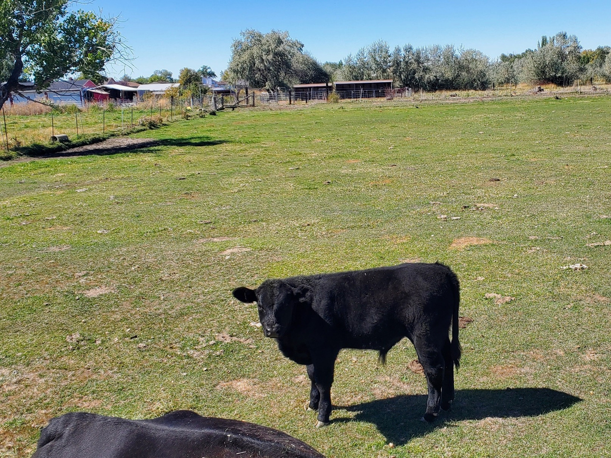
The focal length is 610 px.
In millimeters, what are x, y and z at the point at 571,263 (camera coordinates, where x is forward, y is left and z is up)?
(9444, -4289, -559)

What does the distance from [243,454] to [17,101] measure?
81.9 meters

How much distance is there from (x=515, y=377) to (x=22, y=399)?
499cm

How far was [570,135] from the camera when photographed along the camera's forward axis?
24.9 metres

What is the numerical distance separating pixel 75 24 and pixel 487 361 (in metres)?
29.9

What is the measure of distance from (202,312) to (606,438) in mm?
5409

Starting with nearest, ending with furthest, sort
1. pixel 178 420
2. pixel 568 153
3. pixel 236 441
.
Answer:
1. pixel 236 441
2. pixel 178 420
3. pixel 568 153

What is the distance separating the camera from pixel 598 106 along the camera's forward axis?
122ft

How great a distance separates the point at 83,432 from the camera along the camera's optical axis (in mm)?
3670

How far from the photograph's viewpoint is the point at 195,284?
9719mm

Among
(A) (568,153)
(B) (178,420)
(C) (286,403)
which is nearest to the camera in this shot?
(B) (178,420)

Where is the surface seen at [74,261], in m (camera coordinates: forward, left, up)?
(11.33, 4.05, -0.57)

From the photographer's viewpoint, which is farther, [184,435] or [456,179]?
[456,179]

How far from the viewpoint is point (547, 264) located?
946 cm

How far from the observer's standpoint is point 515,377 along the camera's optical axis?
239 inches

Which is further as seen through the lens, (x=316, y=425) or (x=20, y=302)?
(x=20, y=302)

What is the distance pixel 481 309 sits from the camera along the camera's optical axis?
7.85m

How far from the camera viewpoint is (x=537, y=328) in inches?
283

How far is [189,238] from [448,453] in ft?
28.1

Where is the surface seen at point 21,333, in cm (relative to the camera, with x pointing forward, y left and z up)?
(815, 354, -132)

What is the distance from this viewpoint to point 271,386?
21.0ft

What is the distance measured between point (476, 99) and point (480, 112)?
13401 millimetres

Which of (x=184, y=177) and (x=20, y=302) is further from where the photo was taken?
(x=184, y=177)
